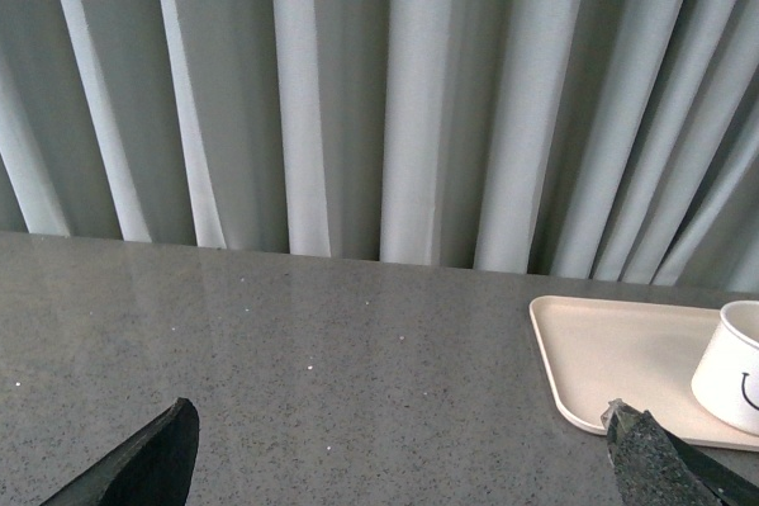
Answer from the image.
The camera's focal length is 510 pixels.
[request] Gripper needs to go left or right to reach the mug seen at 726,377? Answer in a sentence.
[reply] To center on the mug seen at 726,377, the arm must translate right.
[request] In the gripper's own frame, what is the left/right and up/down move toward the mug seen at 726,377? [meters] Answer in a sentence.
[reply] In gripper coordinates, pointing the fingers straight at the mug seen at 726,377 calls for a shift of 0.293 meters right and 0.178 meters down.
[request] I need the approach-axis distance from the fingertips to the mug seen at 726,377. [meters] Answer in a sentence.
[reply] The forward distance from the fingertips along the gripper's pointing direction to the mug seen at 726,377 is 0.245 meters.
